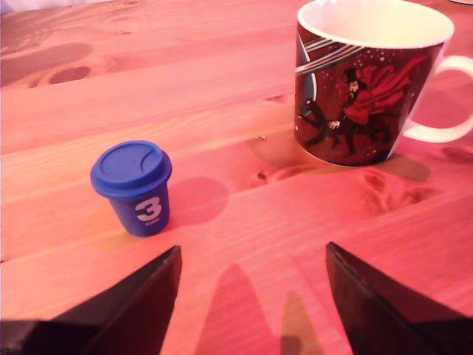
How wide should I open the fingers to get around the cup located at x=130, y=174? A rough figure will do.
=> Probably around 3 cm.
